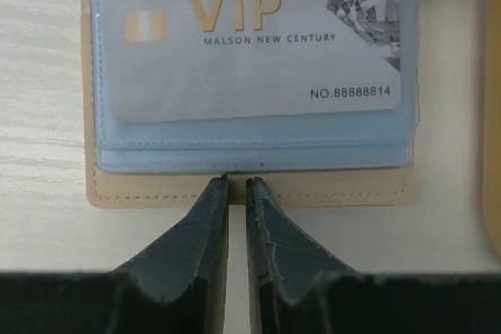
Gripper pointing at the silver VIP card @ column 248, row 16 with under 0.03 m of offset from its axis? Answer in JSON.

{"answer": false}

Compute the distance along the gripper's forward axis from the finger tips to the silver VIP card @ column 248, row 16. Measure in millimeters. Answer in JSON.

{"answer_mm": 31}

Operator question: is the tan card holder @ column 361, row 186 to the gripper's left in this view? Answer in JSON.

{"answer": false}

